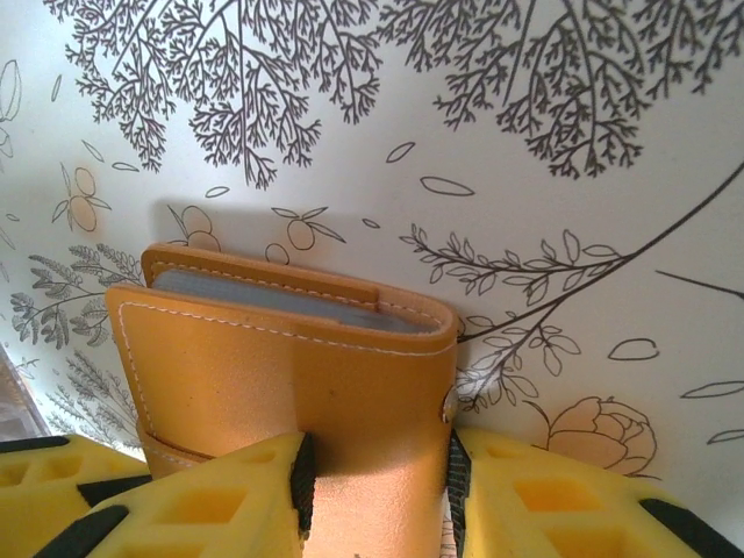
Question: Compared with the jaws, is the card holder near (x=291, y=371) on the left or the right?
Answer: The card holder near (x=291, y=371)? left.

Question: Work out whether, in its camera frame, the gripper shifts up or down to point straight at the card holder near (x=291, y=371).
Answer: Head up to aim at the card holder near (x=291, y=371).

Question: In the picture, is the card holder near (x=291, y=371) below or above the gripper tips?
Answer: In the picture, the card holder near (x=291, y=371) is above the gripper tips.

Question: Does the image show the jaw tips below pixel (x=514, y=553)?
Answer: No.

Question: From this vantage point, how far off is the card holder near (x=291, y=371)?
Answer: The depth is 8.5 cm.

